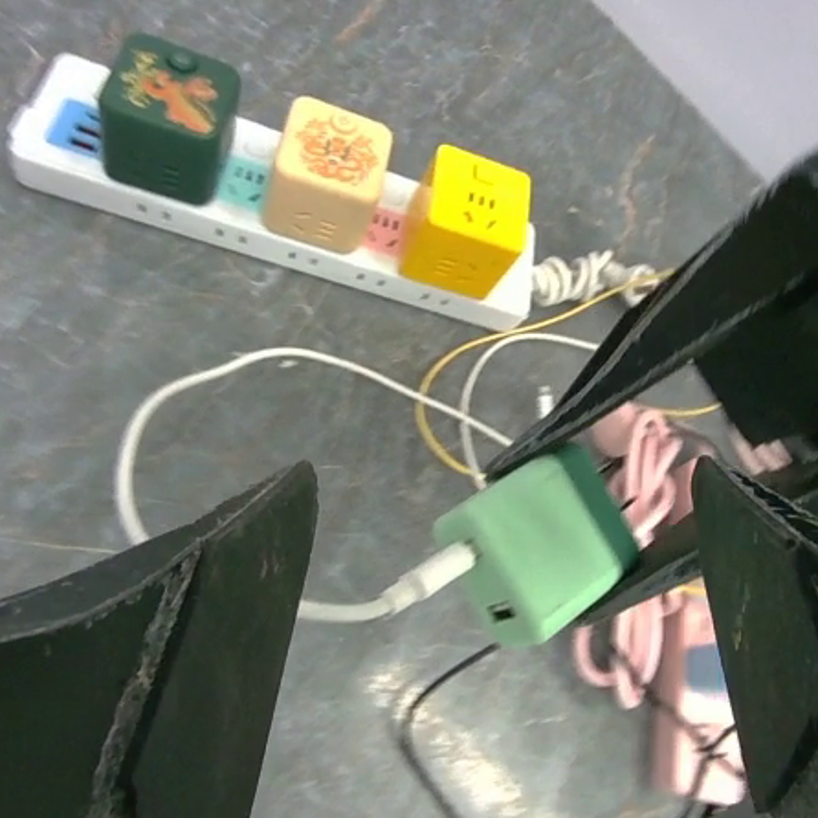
If the dark green cube at (167,101) were pushed straight away from the yellow cube at (466,232), which way would it move from the camera's view, left or right? Answer: Left.
If objects are stored in an array ordered by image column, with index 0 at the left, which gets index 0: the yellow cube at (466,232) or the dark green cube at (167,101)? Answer: The dark green cube.
If you pan a magnifier downward starting at the photo's top edge, which of the yellow cube at (466,232) or the mint-green USB charger plug at (551,541) does it pass over first? Answer: The yellow cube.
If you crop this photo a little at a time from the top edge, which of the mint-green USB charger plug at (551,541) or the yellow cube at (466,232) gets cut off first? Answer: The yellow cube.
